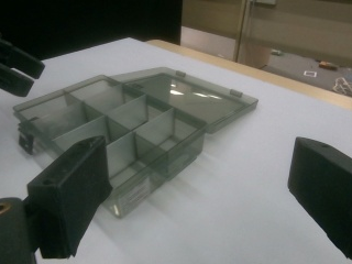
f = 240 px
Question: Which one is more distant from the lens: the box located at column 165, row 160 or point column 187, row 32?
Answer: point column 187, row 32

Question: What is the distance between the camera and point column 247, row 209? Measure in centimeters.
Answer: 22.3 centimeters

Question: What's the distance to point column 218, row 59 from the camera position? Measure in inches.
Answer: 23.0 inches

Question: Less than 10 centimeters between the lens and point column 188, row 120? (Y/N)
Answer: N

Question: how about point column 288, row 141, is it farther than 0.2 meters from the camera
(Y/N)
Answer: Y

